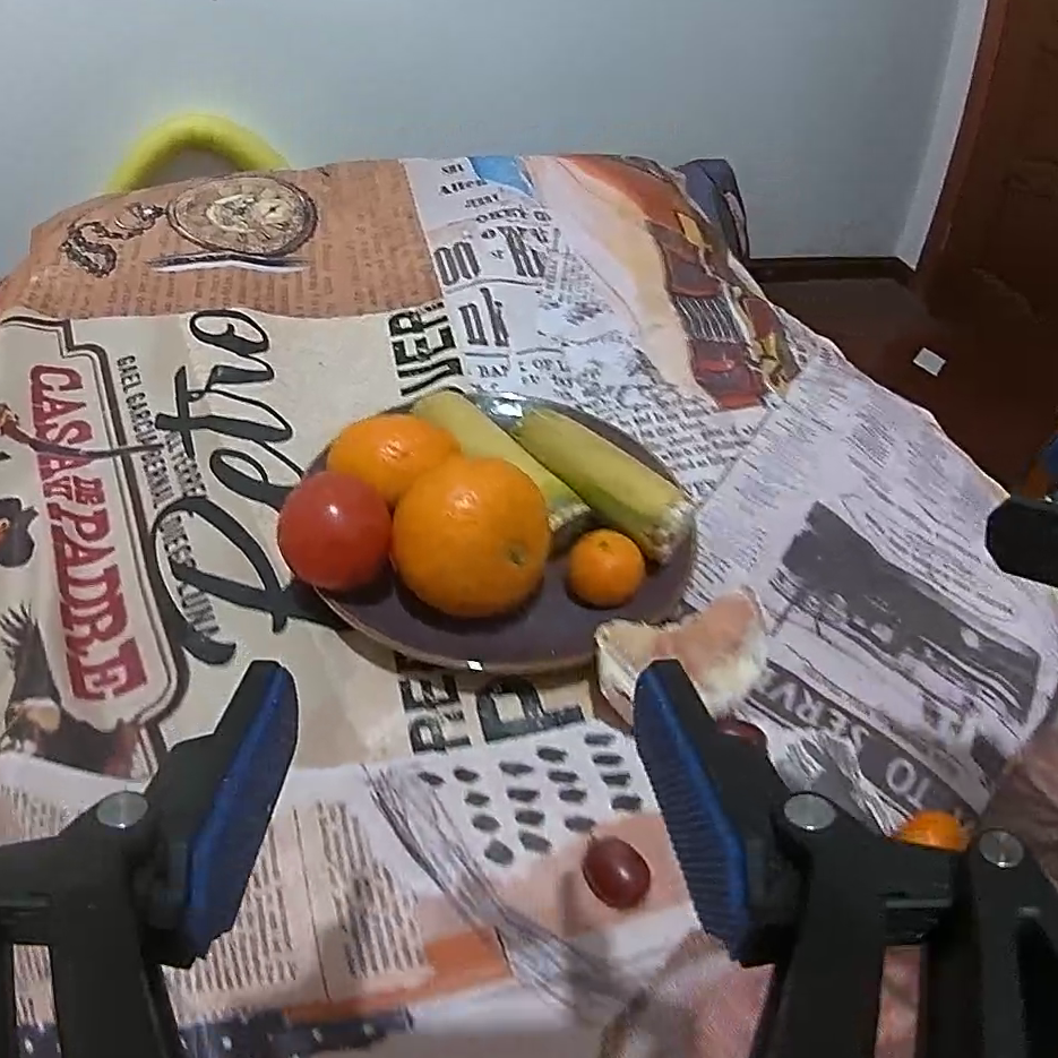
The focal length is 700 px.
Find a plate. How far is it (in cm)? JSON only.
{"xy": [552, 633], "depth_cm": 28.8}
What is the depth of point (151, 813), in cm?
7.4
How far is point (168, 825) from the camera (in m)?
0.07
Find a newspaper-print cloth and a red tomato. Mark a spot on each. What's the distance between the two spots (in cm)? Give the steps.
Newspaper-print cloth: at (401, 1025), depth ~ 17.5 cm
Red tomato: at (332, 519), depth ~ 26.8 cm
Gap across the image ~ 16.4 cm
Depth gap = 26.8 - 17.5 = 9.3 cm
Total distance = sqrt(gap across the image**2 + depth gap**2) = sqrt(16.4**2 + 9.3**2) = 18.9 cm
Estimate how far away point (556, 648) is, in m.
0.28
